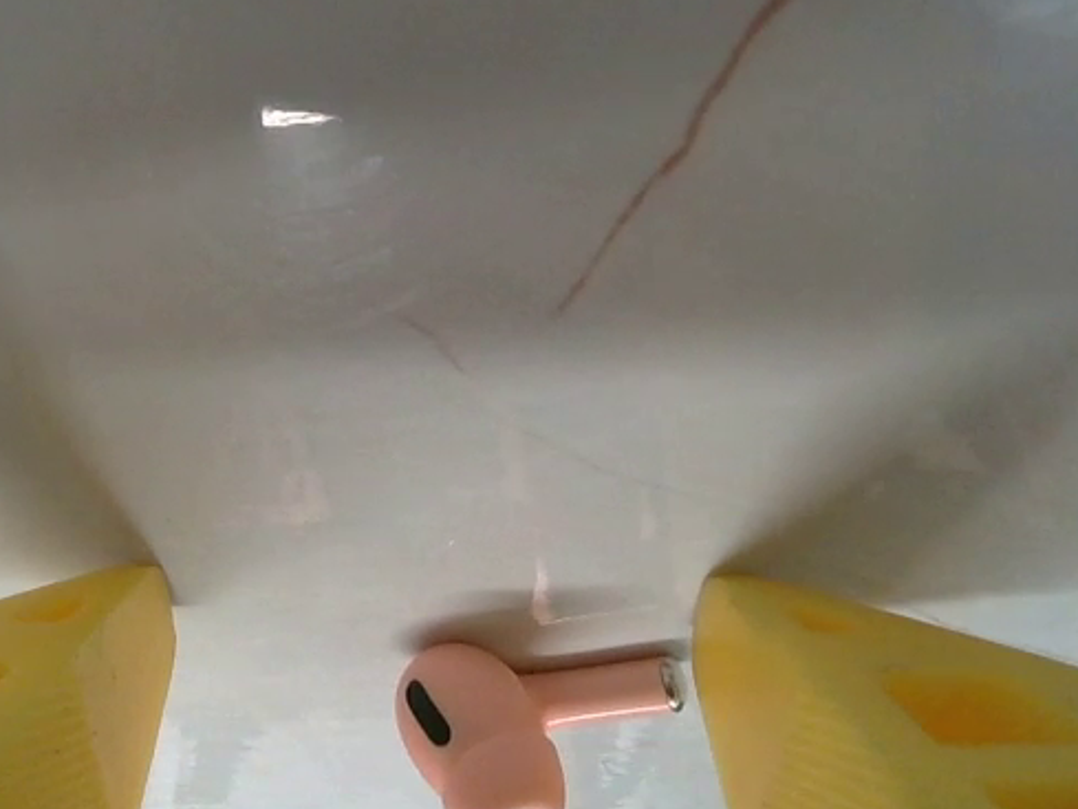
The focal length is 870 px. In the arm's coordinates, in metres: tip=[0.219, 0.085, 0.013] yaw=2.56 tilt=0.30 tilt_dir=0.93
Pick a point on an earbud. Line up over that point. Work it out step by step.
Earbud: pixel (475, 717)
Spot straight below the gripper: (435, 610)
Offset right in the picture ≈ 0.004 m
Offset up in the picture ≈ -0.002 m
Picture right, in the arm's axes = (cos(yaw), sin(yaw)) = (cos(2.56), sin(2.56)) = (-0.836, 0.549)
Picture up, in the arm's axes = (-sin(yaw), cos(yaw)) = (-0.549, -0.836)
Move = offset right × picture right + offset up × picture up = 0.004 × (-0.836, 0.549) + (-0.002) × (-0.549, -0.836) = (-0.002, 0.004) m
Target = tip + move = (0.219, 0.085) + (-0.002, 0.004) = (0.217, 0.089) m
Distance to move = √((-0.002)² + 0.004²) = 0.004 m
Lined up before the move (within 0.02 m)? 0.004 < 0.02, so yes
